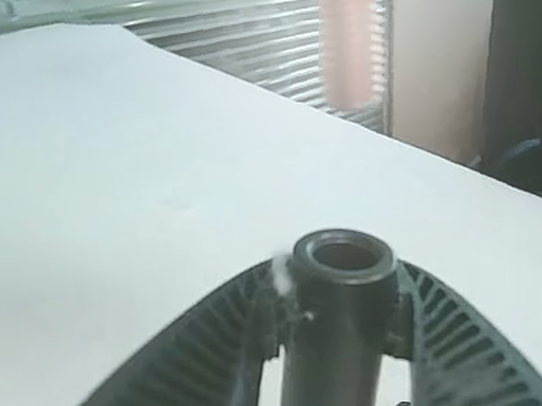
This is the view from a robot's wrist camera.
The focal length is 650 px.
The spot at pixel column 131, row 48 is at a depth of 75 centimeters.
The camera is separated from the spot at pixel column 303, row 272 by 11 centimeters.
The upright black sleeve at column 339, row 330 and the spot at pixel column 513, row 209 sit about 38 centimeters from each other.
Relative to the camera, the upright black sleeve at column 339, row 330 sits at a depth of 12 centimeters.
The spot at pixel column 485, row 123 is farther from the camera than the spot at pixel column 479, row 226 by 107 centimeters.
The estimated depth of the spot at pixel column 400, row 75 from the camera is 114 centimeters.
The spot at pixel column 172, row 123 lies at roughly 56 centimeters from the camera.
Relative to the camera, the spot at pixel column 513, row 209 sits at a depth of 46 centimeters.
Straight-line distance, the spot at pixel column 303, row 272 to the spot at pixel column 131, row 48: 68 centimeters.
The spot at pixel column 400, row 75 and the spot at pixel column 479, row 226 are 75 centimeters apart.
